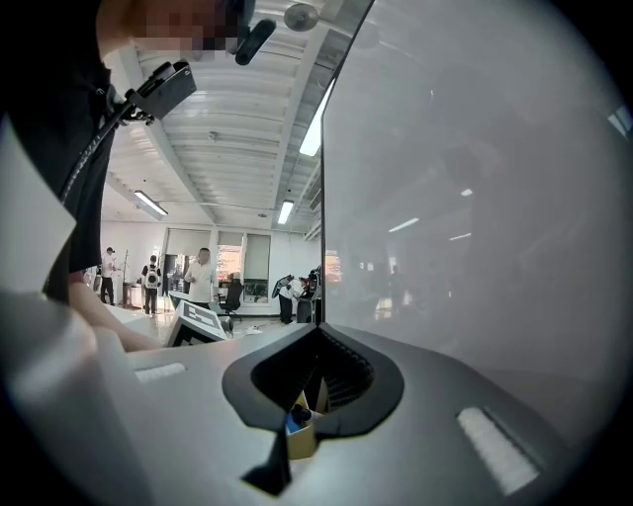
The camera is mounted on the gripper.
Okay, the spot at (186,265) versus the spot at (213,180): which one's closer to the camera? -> The spot at (213,180).
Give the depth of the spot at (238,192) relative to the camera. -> 8.3 feet.
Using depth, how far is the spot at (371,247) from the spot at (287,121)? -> 5.3 feet.
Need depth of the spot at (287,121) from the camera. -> 3.8 feet.
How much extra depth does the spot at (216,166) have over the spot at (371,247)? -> 5.4 feet.
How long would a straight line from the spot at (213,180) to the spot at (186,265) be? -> 7.7 feet.
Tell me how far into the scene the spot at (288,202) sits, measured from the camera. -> 8.0 feet.
